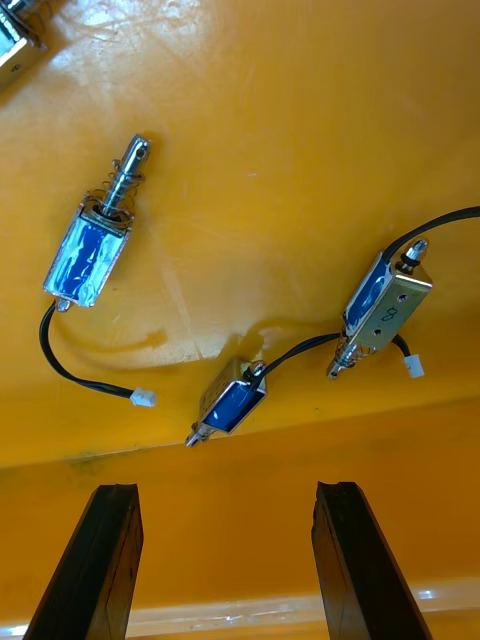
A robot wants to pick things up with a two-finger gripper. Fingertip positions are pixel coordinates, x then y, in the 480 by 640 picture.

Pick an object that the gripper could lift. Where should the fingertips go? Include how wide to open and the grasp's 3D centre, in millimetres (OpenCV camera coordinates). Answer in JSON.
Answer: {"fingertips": [[44, 183], [165, 247]], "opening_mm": 38, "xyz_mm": [-36, -28, 117]}

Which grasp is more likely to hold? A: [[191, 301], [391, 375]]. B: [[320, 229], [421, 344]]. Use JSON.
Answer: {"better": "B", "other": "slips"}

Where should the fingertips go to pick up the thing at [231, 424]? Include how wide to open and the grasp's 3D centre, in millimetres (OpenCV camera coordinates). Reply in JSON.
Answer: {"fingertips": [[189, 363], [419, 317]], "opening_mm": 86, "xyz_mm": [26, 12, 146]}

